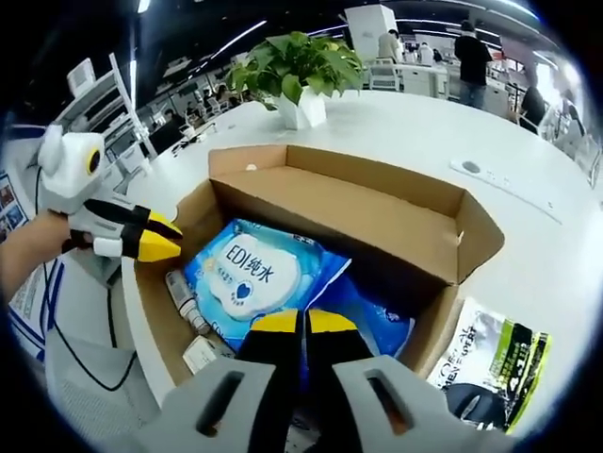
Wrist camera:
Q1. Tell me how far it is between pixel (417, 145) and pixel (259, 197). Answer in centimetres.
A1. 35.5 cm

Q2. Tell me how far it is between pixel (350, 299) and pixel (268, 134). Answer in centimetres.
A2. 58.9 cm

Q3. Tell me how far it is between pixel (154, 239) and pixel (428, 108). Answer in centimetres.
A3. 80.3 cm

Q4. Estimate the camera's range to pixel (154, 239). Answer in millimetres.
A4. 156 mm

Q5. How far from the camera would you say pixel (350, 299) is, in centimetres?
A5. 12.3 cm

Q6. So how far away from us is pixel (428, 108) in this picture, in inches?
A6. 20.0 in

